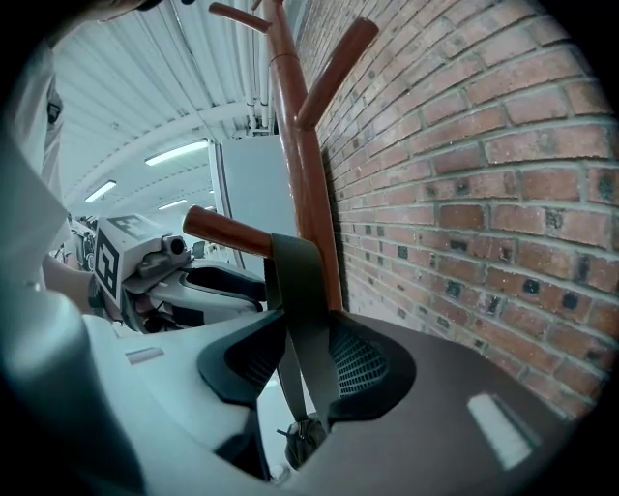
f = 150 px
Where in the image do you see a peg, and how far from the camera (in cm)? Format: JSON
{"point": [226, 230], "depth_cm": 8.1}
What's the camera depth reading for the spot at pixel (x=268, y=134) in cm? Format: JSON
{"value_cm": 209.1}
